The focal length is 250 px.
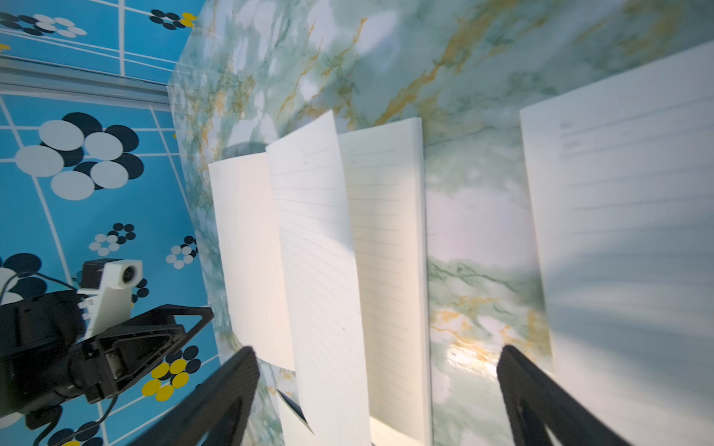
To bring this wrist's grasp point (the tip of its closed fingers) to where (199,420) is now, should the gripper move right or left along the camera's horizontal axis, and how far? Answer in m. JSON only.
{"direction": "left", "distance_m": 0.045}

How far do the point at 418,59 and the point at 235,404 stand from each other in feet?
0.508

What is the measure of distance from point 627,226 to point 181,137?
56.8 cm

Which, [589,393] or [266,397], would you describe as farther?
[266,397]

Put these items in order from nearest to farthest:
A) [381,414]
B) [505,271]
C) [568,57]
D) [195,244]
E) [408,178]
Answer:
1. [568,57]
2. [505,271]
3. [408,178]
4. [381,414]
5. [195,244]

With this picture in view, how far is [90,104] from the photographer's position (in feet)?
1.476

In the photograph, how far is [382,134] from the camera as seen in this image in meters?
0.145

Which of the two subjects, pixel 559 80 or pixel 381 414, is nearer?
pixel 559 80

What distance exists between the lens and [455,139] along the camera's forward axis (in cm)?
11.9

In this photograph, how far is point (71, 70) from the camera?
42.3 centimetres

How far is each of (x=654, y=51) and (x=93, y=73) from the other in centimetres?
70.3

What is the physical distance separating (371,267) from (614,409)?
0.119m

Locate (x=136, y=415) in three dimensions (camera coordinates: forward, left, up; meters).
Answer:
(0.500, 0.464, -0.368)

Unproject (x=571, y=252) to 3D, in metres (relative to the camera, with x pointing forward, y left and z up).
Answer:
(0.095, -0.078, -0.012)

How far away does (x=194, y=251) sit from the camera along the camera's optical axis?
0.553 metres

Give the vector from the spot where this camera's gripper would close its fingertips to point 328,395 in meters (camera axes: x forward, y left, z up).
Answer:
(0.099, 0.031, -0.078)

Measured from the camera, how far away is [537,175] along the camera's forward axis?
9.9cm

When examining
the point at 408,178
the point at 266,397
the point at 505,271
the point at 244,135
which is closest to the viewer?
the point at 505,271

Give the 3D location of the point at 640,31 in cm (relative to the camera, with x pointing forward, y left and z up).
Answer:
(7.8, -8.6, 5.5)

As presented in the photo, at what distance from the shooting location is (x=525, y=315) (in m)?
0.109

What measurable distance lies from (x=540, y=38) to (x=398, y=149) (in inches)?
2.80

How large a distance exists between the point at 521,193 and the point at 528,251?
0.91 inches

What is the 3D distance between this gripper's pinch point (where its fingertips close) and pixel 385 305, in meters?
0.065

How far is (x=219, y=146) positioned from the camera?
12.40 inches

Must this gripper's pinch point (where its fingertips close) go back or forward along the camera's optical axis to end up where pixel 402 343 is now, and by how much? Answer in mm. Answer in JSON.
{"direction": "forward", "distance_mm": 60}

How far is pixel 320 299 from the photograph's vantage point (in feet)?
0.587

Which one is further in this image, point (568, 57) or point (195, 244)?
point (195, 244)
